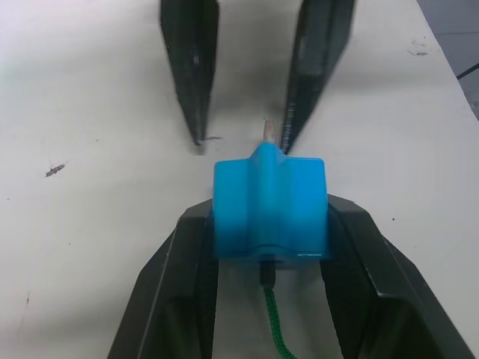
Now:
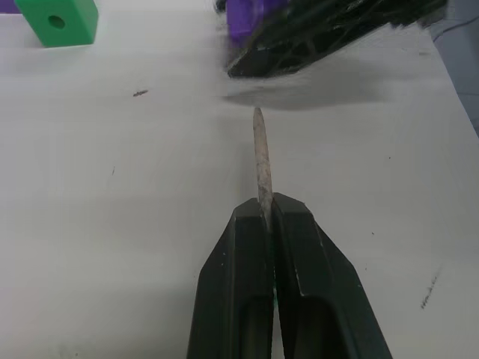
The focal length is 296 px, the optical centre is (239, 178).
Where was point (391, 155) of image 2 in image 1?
[395, 219]
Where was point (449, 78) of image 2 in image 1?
[458, 83]
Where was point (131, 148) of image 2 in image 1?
[49, 261]
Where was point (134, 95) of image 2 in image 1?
[48, 174]
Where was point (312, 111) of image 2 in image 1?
hidden
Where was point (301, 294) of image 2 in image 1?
on the gripper
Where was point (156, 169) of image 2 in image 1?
[86, 289]
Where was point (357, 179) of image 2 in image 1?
hidden
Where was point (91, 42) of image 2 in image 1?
out of view
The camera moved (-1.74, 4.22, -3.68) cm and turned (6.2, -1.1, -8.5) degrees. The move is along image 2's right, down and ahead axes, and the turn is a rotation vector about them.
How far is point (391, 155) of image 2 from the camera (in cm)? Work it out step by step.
Same point in image 1: (395, 219)
Lens distortion: small
With the camera's turn undone = (395, 219) rotated by (-6.2, 1.1, 8.5) degrees = (396, 277)
Shift in y = 277 - 155 = 122 px
Pixels from centre = 277 - 178 = 99 px
Depth = (focal length * move down - pixels from centre * move ahead) / shift = (296 * 4.22 - 99 * (-3.68)) / 122 = (1249.12 - (-364.32)) / 122 = 1613.44 / 122 = 13.2 cm
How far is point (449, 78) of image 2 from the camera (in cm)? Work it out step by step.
Same point in image 1: (458, 83)
Lens distortion: small
With the camera's turn undone = (458, 83) rotated by (-6.2, 1.1, 8.5) degrees = (471, 149)
Shift in y = 149 - 78 = 71 px
Pixels from centre = 149 - 178 = -29 px
Depth = (focal length * move down - pixels from centre * move ahead) / shift = (296 * 4.22 - (-29) * (-3.68)) / 71 = (1249.12 - 106.72) / 71 = 1142.4 / 71 = 16.1 cm
